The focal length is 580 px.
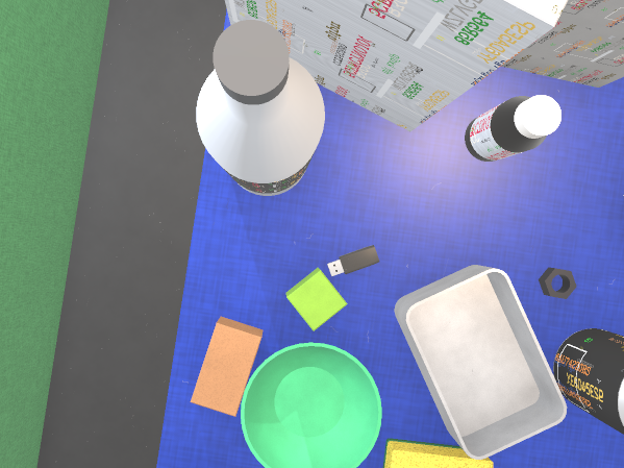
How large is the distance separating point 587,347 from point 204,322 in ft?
1.09

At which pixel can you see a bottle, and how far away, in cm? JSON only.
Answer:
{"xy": [513, 127], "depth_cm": 44.6}

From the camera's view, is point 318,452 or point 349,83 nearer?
point 349,83

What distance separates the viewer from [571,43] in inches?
17.93

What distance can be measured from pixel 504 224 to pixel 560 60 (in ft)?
0.49

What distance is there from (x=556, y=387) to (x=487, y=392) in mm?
65

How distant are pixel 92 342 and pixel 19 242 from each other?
1.115 feet

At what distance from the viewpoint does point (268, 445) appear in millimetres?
509

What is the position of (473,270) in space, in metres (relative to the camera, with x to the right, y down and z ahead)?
(0.140, 0.032, 0.512)

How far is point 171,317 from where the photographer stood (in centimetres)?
124.6

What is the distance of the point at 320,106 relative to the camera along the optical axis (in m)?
0.34

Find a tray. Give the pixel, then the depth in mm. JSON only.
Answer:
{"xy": [480, 360], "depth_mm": 537}

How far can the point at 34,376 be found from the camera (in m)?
1.14

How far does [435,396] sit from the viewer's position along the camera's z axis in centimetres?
51.2

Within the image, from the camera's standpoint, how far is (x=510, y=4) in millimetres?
254

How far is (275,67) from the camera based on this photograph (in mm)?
227

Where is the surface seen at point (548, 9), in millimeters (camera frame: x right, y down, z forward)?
(102, -97, 254)

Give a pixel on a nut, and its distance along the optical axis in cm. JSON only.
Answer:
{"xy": [565, 288], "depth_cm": 53.6}
